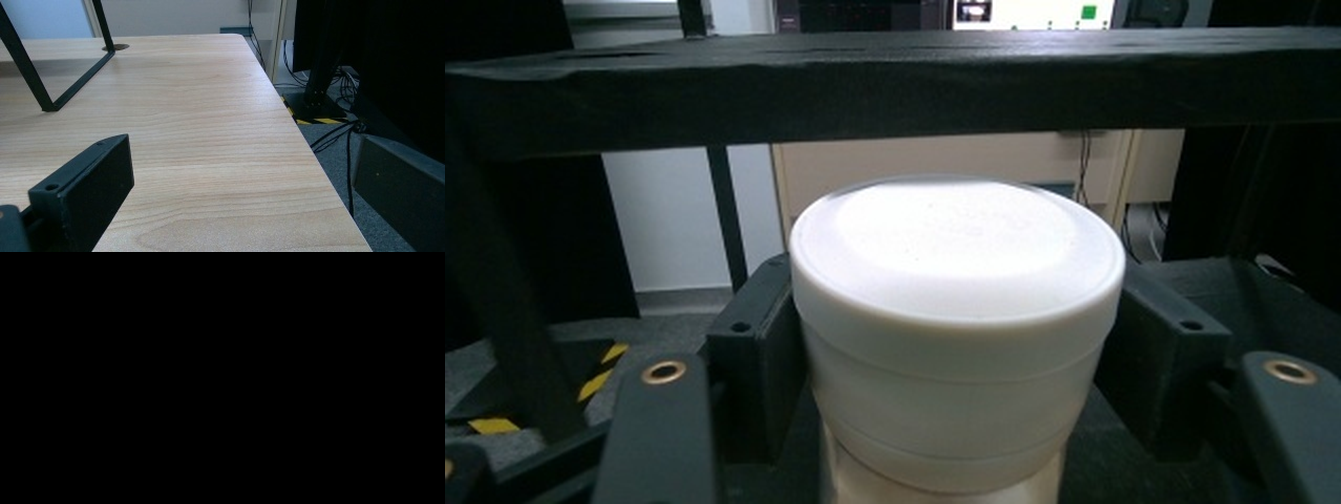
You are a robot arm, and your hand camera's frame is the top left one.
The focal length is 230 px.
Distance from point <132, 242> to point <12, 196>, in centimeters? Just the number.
9.5
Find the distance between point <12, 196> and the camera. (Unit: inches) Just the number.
6.0
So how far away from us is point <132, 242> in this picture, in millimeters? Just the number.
129
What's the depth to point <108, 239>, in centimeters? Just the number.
12.8
